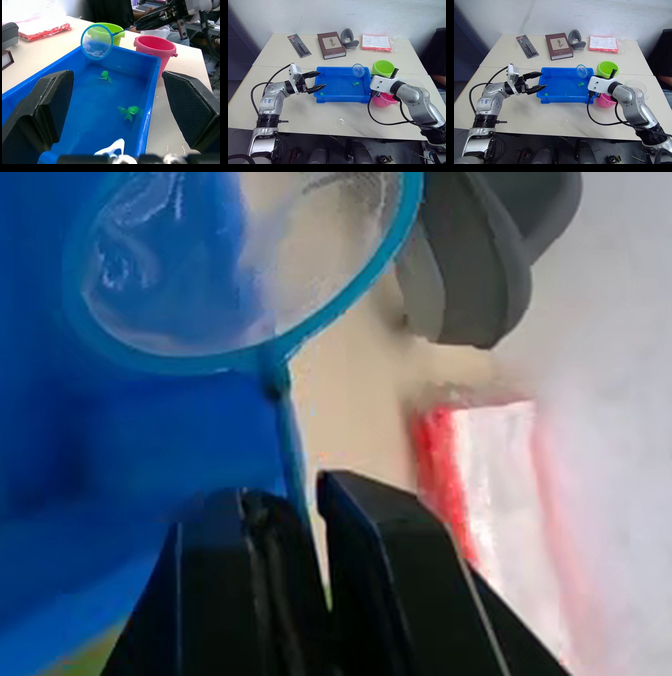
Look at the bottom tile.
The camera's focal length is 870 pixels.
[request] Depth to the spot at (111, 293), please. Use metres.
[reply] approximately 0.176 metres
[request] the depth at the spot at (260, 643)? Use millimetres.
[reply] approximately 64 millimetres
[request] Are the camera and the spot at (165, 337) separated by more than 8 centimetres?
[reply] yep
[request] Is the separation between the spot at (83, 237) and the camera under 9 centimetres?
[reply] nope
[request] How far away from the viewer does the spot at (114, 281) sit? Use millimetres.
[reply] approximately 178 millimetres
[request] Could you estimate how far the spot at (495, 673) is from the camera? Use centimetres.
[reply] approximately 6.4 centimetres
